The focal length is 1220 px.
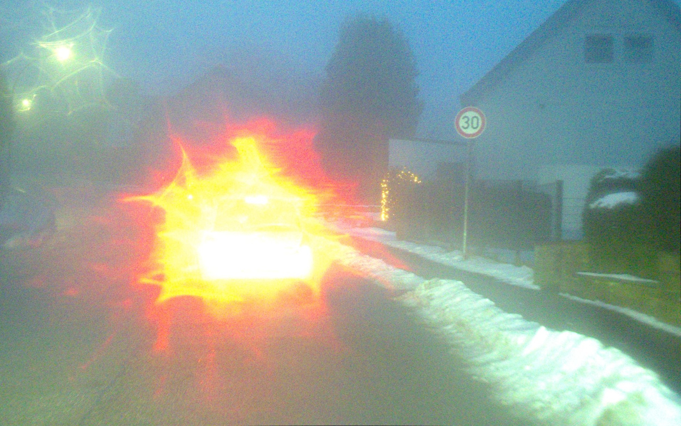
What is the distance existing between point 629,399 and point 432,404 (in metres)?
1.79

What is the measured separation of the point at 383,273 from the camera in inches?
795

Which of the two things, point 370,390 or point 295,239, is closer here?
point 370,390

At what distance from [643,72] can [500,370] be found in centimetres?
3047

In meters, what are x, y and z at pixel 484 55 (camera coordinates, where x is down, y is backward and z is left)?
(-2.84, -22.66, -2.72)

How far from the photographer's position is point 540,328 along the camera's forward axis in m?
11.1

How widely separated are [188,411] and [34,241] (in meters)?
20.9

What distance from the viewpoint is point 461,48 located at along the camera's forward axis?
2262 centimetres

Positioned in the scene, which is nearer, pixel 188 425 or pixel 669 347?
pixel 188 425

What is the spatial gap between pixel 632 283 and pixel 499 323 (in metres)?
2.83

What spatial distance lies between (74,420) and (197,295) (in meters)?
7.92

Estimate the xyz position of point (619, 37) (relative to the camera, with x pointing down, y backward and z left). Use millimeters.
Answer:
(-5433, -38852, -8986)

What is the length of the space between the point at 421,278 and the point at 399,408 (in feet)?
33.5

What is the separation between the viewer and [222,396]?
892 centimetres

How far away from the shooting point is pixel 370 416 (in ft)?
26.8

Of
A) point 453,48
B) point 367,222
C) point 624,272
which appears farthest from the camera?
point 367,222

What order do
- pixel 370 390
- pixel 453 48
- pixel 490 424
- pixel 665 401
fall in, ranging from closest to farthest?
pixel 665 401 < pixel 490 424 < pixel 370 390 < pixel 453 48

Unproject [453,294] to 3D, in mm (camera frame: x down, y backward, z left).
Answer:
(1075, -15329, -1459)

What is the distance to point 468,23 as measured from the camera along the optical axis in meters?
22.6

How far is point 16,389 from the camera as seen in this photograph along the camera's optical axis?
920 cm

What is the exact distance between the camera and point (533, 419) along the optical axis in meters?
7.95

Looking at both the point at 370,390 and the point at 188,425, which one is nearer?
the point at 188,425

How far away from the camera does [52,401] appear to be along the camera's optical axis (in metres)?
8.78
